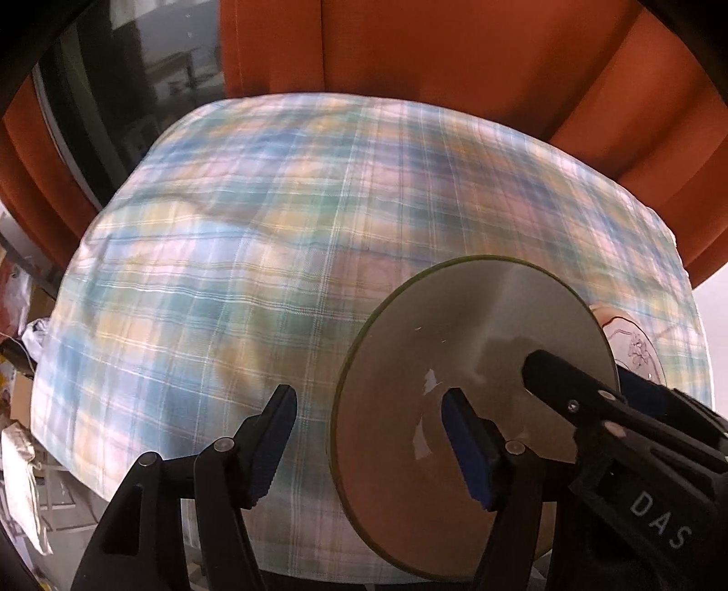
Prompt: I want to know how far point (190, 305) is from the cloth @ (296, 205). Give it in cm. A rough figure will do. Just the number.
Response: 13

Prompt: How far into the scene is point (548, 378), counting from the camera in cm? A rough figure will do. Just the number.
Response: 10

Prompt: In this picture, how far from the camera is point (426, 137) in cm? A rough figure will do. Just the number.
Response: 32

